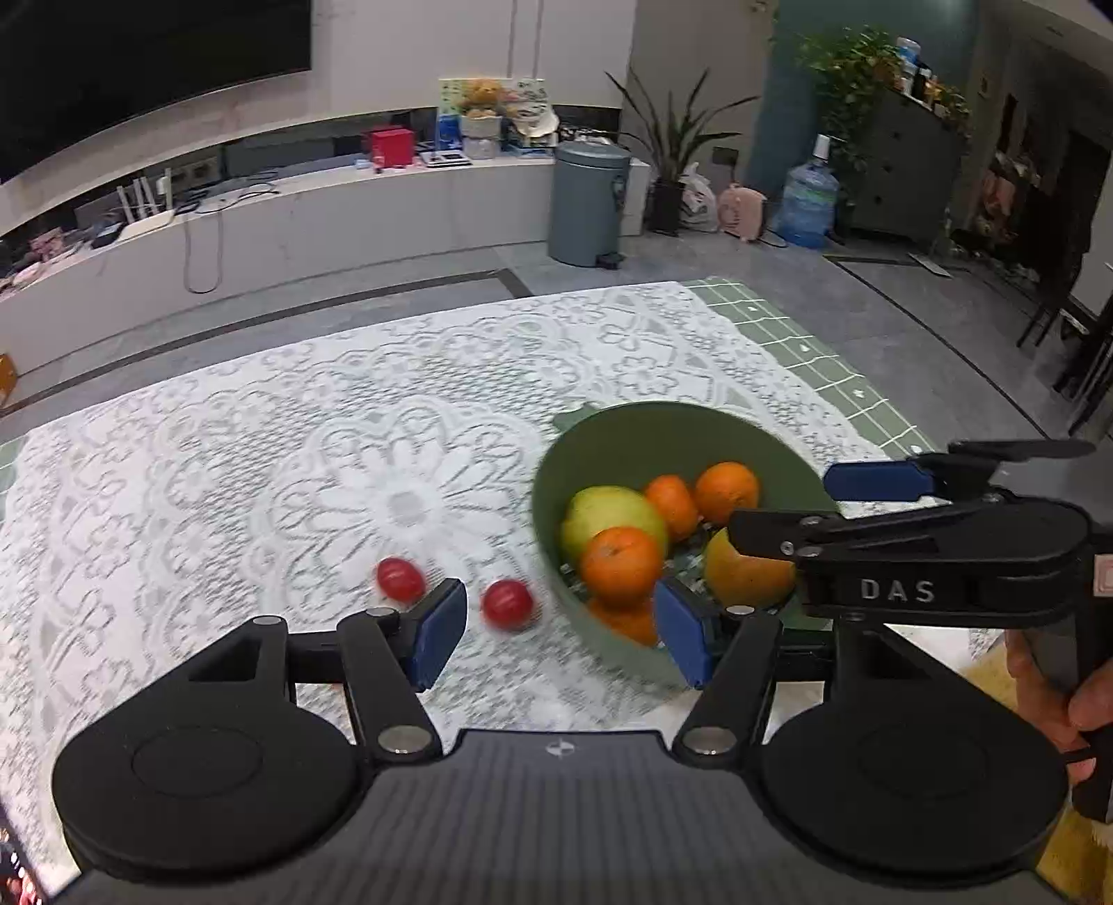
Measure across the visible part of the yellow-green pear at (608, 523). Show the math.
Physical size ≈ 6.3 cm
Edge pixels: (561, 527), (661, 519)
Size in the image = sqrt((661 - 561)^2 + (527 - 519)^2) = 100 px
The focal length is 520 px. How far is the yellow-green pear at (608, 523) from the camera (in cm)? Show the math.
Depth = focal length * physical size / size in the image = 520 * 6.3 / 100 = 32.8 cm
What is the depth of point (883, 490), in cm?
19.0
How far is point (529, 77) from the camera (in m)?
1.522
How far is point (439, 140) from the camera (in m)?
1.561
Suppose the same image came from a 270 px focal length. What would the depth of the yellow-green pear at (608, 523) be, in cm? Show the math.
Depth = focal length * physical size / size in the image = 270 * 6.3 / 100 = 17.0 cm
